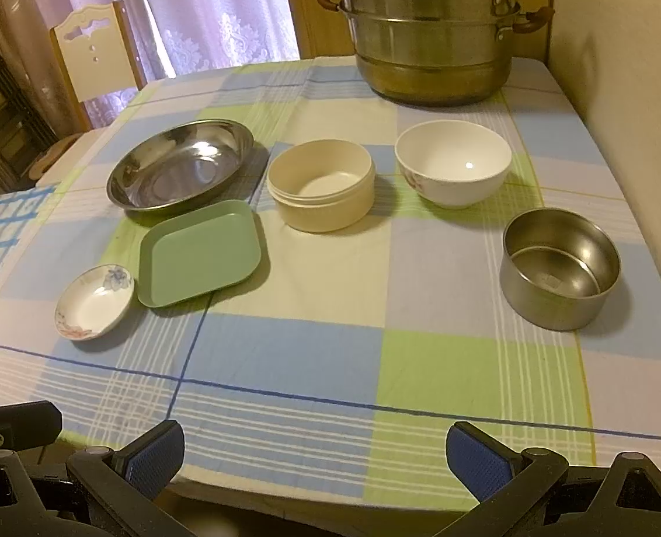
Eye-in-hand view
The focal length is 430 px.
Distance (the surface at (94,146), the surface at (605,204)):
84.9 cm
the surface at (143,138) camera depth:
70.8 cm
farther object (the surface at (585,435) | the surface at (27,270)):
the surface at (27,270)
the surface at (94,146) depth beyond the surface at (613,195):
27.5 cm
